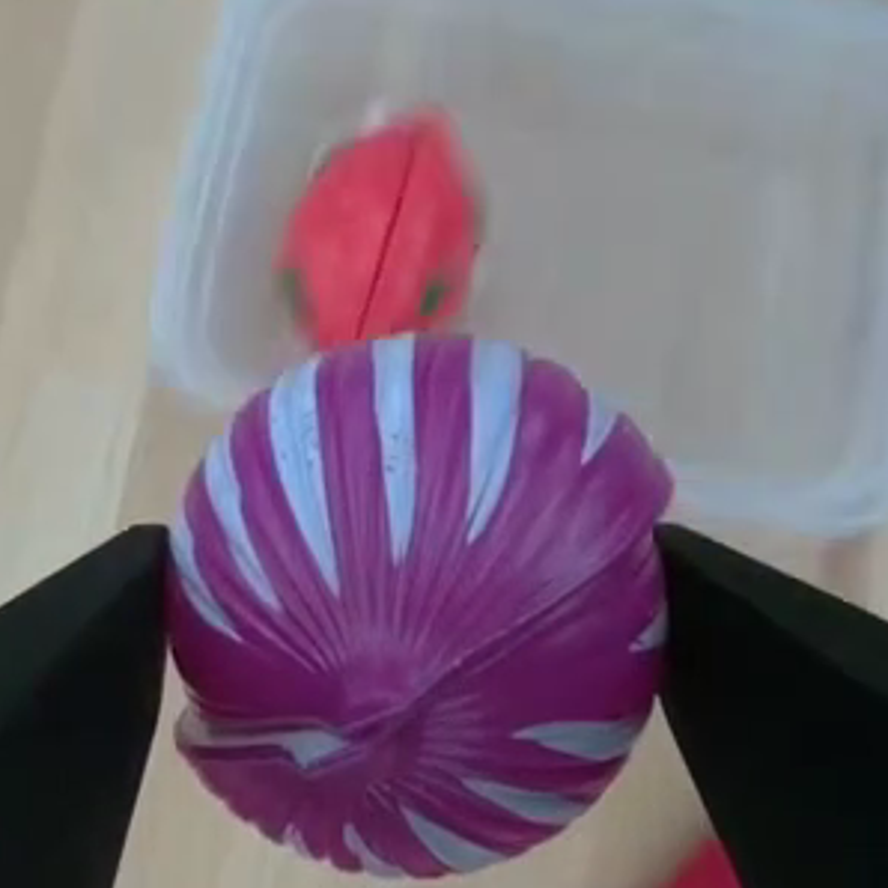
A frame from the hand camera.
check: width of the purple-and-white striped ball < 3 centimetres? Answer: no
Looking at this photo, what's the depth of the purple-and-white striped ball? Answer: 8.5 centimetres
